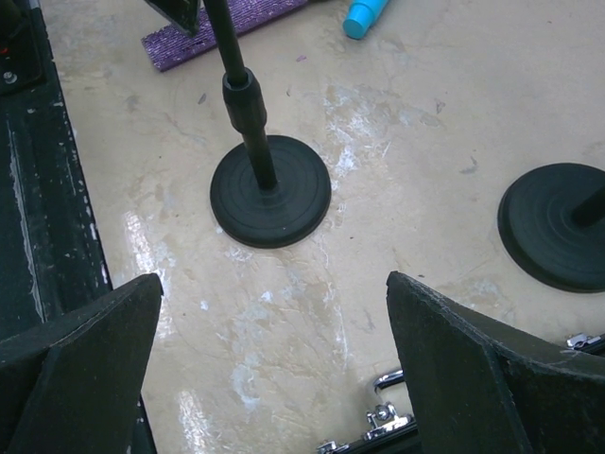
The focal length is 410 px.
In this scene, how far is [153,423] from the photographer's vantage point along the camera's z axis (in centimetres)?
30.8

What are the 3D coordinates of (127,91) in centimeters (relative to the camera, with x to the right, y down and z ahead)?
(-19.2, -14.9, 43.7)

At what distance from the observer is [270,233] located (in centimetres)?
35.0

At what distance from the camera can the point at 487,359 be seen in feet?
0.271

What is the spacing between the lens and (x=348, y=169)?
383mm

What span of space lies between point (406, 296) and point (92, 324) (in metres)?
0.090

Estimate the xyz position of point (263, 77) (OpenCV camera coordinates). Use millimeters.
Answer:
(-42, -158, 432)

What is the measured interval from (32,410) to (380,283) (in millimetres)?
296

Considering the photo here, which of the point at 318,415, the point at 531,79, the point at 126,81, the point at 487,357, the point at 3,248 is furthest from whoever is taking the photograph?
the point at 126,81

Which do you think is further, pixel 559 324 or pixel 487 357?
pixel 559 324

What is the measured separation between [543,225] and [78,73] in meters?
0.493

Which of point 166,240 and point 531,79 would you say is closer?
point 166,240

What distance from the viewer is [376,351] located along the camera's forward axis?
321 mm

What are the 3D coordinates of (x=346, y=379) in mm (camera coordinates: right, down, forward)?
(33, 117, 314)

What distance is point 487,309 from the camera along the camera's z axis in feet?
1.078

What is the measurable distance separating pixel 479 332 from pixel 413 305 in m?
0.035

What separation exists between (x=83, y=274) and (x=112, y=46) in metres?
0.277

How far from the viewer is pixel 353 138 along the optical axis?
15.59 inches

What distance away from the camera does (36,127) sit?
422 mm

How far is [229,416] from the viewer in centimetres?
30.7

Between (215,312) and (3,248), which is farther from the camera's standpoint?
(3,248)

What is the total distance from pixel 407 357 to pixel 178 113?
0.369m

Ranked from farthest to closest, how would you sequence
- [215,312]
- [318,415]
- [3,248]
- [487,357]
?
[3,248], [215,312], [318,415], [487,357]
